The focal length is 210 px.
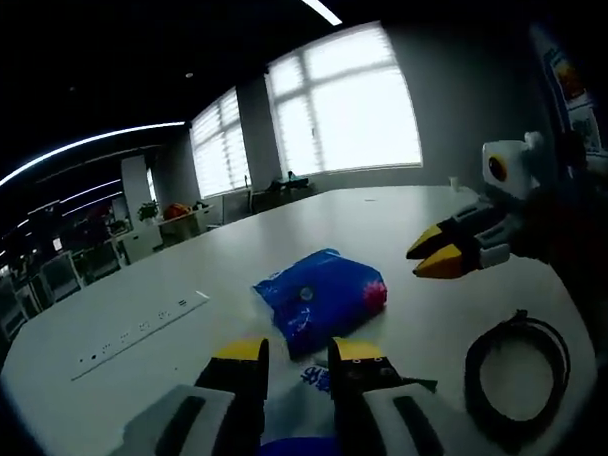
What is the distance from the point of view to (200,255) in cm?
57.7

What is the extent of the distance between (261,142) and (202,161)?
6.481 ft

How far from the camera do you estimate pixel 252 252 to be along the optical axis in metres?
0.52

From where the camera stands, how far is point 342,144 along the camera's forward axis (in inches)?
92.54

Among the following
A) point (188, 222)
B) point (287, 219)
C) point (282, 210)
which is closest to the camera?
point (287, 219)

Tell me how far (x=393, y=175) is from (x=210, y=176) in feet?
11.75

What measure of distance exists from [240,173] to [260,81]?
1.64 metres

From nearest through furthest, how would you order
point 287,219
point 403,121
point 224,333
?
point 224,333, point 287,219, point 403,121

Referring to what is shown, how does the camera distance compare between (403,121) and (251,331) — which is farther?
(403,121)

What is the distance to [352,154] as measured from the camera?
7.626ft

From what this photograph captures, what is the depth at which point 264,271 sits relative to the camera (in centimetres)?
39.4

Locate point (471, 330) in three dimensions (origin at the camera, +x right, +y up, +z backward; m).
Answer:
(0.173, -0.102, -0.146)

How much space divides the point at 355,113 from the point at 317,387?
2532mm

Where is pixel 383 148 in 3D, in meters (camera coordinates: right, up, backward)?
(0.862, 0.876, -2.080)

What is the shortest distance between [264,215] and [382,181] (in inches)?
61.98

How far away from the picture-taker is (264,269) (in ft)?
1.32

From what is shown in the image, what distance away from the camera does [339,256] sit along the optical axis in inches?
9.35

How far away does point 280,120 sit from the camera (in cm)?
274.6

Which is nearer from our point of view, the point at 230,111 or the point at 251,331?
the point at 251,331

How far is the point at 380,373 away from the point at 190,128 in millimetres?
5413

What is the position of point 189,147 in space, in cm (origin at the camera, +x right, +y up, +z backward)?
(-265.1, 190.3, -414.6)

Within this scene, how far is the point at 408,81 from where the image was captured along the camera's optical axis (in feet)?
5.21

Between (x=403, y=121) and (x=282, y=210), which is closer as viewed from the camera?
(x=282, y=210)
